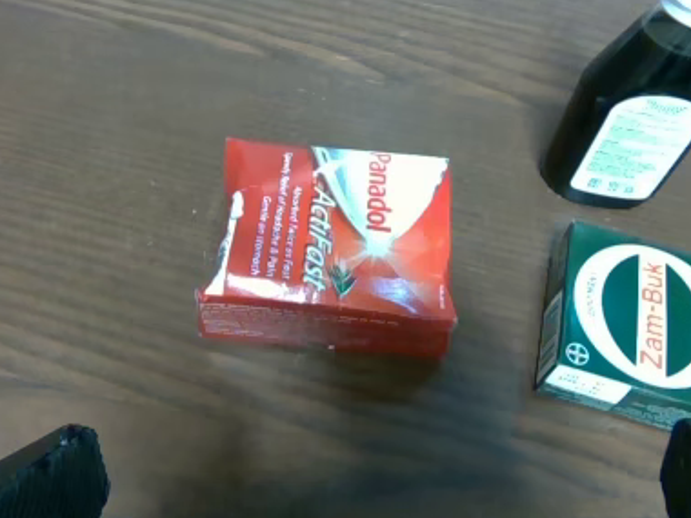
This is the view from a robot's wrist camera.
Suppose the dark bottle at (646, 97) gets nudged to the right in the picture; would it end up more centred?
No.
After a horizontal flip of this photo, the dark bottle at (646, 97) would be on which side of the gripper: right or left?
Left.
